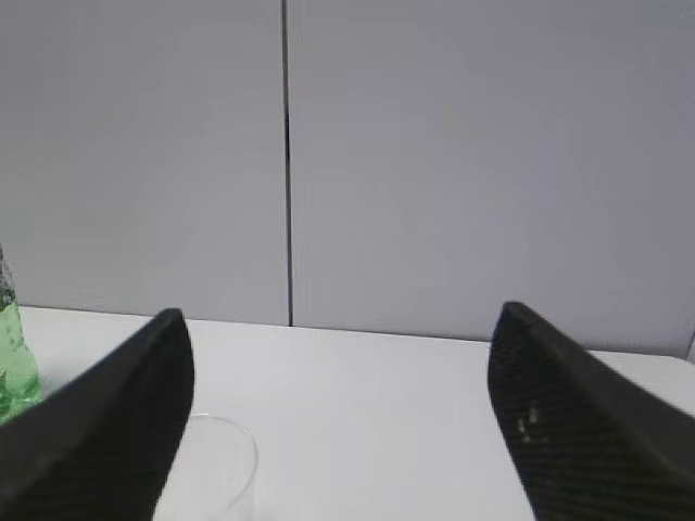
Is the gripper currently to the right of the bottle at x=20, y=388, so that it must move left?
Answer: yes
Project the fingertip-to-bottle at x=20, y=388 vector onto the approach axis: how long is it?
Answer: 0.259 m
wrist view, fingers at the bottle at x=20, y=388, up or down?
Answer: down
